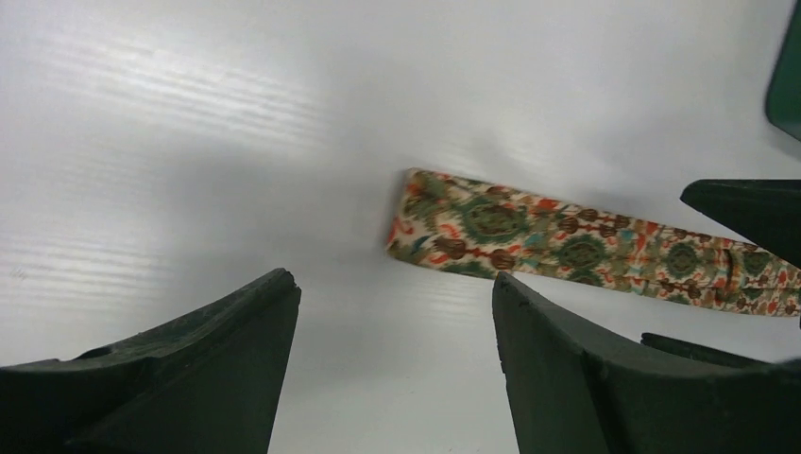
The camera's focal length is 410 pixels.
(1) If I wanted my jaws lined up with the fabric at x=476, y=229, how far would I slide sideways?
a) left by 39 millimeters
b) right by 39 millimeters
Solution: b
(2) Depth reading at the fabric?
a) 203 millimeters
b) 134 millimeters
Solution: a
